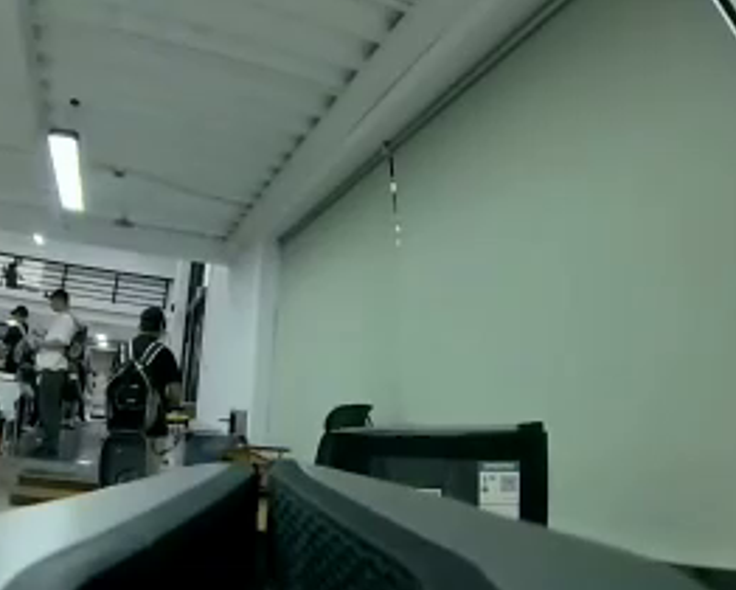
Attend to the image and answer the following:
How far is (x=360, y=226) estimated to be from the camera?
270.2 centimetres

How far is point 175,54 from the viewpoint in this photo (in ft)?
6.534

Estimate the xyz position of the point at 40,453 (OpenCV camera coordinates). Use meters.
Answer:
(-3.278, 1.752, 3.463)

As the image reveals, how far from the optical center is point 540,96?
159.1 cm

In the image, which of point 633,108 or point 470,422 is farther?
point 470,422

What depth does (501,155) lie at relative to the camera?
1.770m

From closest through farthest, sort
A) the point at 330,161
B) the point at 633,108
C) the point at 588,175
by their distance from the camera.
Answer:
the point at 633,108, the point at 588,175, the point at 330,161

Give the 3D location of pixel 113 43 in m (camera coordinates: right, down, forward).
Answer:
(-1.353, -1.395, 1.817)

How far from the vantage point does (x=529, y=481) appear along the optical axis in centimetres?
68.0

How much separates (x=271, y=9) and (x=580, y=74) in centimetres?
144.9

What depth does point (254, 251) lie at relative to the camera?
3.874 m

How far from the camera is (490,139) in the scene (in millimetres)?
1828

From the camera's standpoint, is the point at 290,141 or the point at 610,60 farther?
the point at 290,141

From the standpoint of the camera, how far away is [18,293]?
393.9 cm

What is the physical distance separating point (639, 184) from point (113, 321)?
15.691 ft

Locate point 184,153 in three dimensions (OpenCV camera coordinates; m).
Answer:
(-1.397, -1.100, 2.943)

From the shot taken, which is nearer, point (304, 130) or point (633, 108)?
point (633, 108)

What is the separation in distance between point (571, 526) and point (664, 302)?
76.5cm

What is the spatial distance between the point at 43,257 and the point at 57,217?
0.891m

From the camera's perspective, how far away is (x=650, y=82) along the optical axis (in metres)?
1.208

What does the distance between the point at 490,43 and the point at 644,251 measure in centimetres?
114.2

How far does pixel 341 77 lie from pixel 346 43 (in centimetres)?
26.8

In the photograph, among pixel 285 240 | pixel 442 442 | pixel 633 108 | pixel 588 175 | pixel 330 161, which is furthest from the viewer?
pixel 285 240
